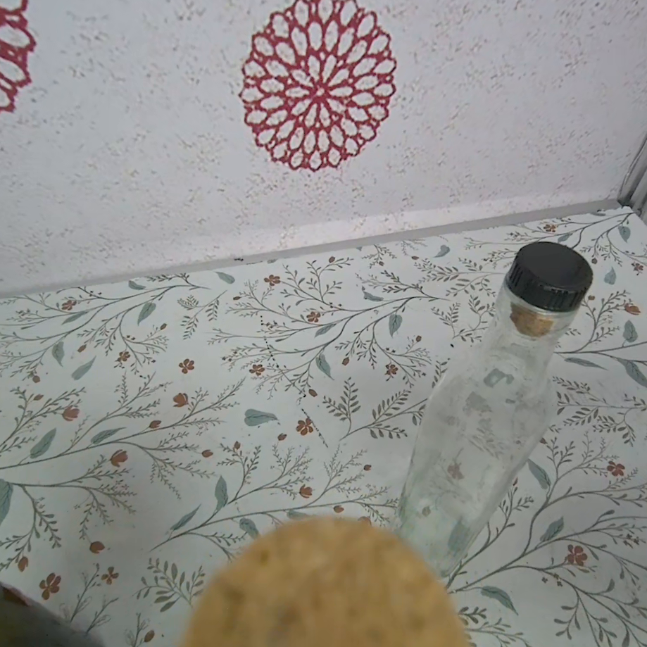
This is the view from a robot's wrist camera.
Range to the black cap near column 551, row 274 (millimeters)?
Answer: 190 mm
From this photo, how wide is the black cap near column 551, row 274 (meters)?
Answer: 0.030 m
